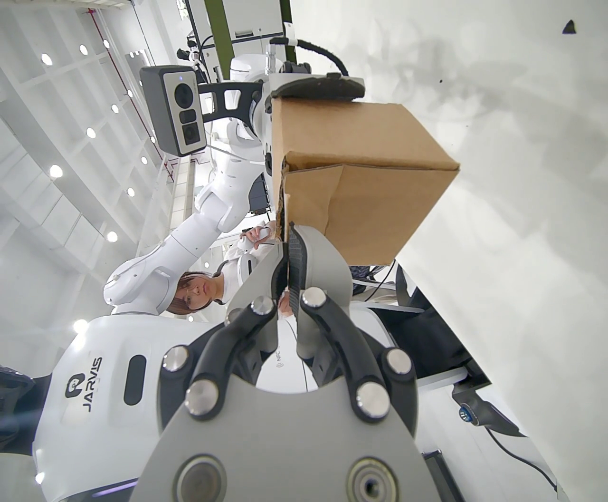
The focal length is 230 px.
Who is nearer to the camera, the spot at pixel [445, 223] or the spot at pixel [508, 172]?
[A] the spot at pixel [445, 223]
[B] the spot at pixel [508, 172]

[B]

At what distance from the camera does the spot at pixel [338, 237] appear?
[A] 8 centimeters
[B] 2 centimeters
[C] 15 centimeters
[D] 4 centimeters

[C]

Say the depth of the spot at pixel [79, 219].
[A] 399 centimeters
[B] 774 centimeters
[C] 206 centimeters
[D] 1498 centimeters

[A]

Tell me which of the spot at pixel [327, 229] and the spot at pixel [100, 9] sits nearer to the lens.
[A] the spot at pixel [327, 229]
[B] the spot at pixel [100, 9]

[A]

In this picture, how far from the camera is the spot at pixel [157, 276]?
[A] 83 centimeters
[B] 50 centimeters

[B]

